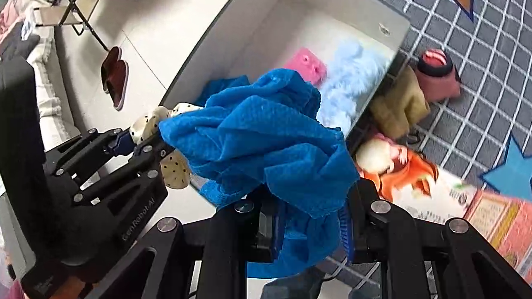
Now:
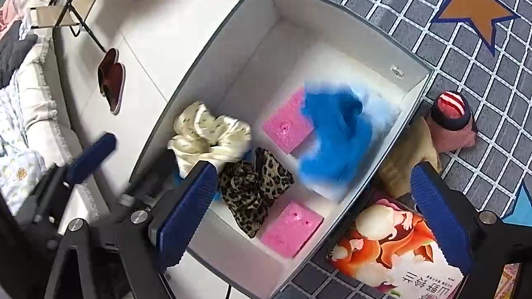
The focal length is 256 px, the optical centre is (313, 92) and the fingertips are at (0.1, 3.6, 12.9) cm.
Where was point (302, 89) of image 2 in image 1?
[304, 49]
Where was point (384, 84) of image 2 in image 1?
[374, 44]
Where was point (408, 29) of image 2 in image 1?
[394, 0]
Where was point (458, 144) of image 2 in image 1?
[444, 94]
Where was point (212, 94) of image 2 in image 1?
[221, 63]
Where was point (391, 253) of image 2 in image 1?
[391, 186]
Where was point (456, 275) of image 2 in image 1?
[455, 211]
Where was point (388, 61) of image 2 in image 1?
[377, 21]
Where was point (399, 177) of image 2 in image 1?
[393, 118]
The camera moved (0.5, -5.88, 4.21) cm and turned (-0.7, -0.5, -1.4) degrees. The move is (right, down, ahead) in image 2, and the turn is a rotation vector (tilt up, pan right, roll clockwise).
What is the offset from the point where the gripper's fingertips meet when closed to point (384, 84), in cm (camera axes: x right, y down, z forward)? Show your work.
Same point in image 1: (374, 44)
Lens distortion: small
With the camera's turn undone = (374, 44) rotated by (0.7, 0.5, 1.4) degrees = (378, 42)
Parallax in y = 42 - 84 = -42 px
Pixels from centre = 42 - 92 = -50 px
Depth = (focal length × move down - pixels from centre × move ahead) / parallax = (256 × (-5.88) - (-50) × 4.21) / (-42) = (-1505.28 - (-210.5)) / (-42) = -1294.78 / (-42) = 30.8 cm
Right of the camera ≈ 8.7 cm
Down from the camera ≈ -0.9 cm
Offset = (right, down, depth) - fingertips = (8.7, -0.9, 30.8) - (0.1, 3.6, 12.9) = (8.6, -4.5, 17.9) cm
If I closed now, would that point be between the fingertips? no
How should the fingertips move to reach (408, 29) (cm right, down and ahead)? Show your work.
Same point in image 1: (394, 0)
Lens distortion: too large to triangulate
Depth ≈ 31.9 cm
Right of the camera ≈ 12.7 cm
Down from the camera ≈ -8.5 cm
Offset = (right, down, depth) - fingertips = (12.7, -8.5, 31.9) - (0.1, 3.6, 12.9) = (12.6, -12.1, 19.0) cm
If I closed now, would that point be between the fingertips? no
